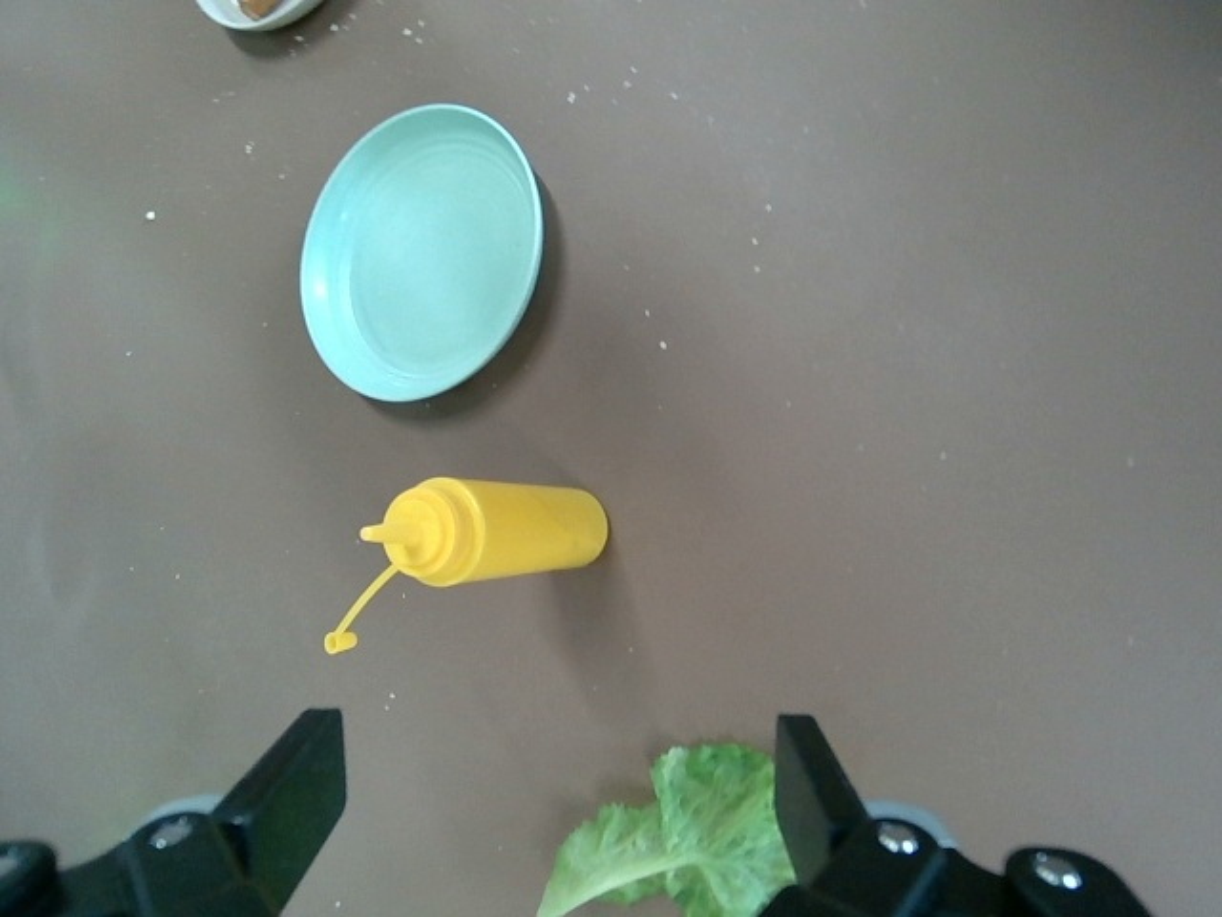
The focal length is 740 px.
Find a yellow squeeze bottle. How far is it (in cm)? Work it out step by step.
Pixel: (447, 533)
Edge pixels: (429, 479), (465, 582)
Span in pixels = √((465 − 429)² + (582 − 479)²) = 109 px
Actual span ≈ 4.7 cm
Distance from the camera = focal length × actual span / span in pixels = 740 × 4.7 / 109 = 31.9 cm
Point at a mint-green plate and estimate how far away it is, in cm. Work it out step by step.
Pixel: (422, 253)
Edge pixels: (421, 107), (421, 398)
Span in pixels = 398 − 107 = 291 px
Actual span ≈ 19.6 cm
Distance from the camera = focal length × actual span / span in pixels = 740 × 19.6 / 291 = 49.8 cm
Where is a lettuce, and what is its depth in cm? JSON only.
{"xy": [707, 849], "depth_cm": 38.0}
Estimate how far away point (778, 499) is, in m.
0.397
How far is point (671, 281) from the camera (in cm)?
43.2
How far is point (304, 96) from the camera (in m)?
0.575
